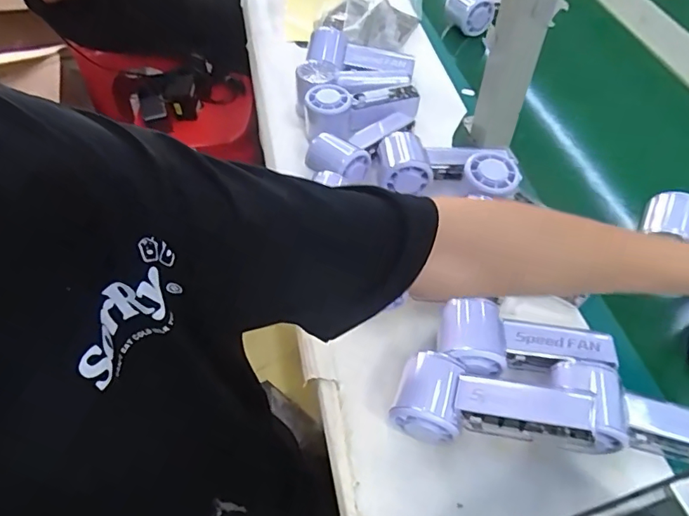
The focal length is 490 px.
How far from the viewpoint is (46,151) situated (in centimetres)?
22.3

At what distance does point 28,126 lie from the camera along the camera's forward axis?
8.74 inches

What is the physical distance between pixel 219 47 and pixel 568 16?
2.646ft

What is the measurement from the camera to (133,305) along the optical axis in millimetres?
279

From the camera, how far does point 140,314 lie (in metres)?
0.28

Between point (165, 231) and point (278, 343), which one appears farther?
point (278, 343)

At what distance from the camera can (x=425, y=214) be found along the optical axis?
0.32 meters

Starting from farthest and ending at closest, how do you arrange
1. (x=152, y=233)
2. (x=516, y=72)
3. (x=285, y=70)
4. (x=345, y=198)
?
(x=285, y=70) > (x=516, y=72) > (x=345, y=198) > (x=152, y=233)

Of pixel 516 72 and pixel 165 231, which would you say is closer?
pixel 165 231

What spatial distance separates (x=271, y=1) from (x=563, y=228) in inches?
30.03

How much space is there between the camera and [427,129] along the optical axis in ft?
2.34

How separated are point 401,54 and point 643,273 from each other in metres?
0.47

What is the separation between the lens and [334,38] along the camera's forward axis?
2.283 ft

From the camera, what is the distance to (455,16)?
0.80m

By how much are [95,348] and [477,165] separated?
40.2cm

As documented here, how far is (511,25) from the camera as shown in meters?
0.51

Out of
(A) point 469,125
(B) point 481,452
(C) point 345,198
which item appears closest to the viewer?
(C) point 345,198

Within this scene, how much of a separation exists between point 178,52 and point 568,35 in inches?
35.53

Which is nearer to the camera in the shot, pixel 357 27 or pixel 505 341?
pixel 505 341

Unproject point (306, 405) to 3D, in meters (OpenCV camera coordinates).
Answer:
(-0.095, 0.365, 1.215)

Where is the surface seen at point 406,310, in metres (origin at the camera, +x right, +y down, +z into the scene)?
(0.061, 0.052, 0.481)

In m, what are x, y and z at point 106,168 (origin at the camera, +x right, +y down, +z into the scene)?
(-0.115, -0.043, 0.237)

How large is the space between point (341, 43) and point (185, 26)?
71.2cm
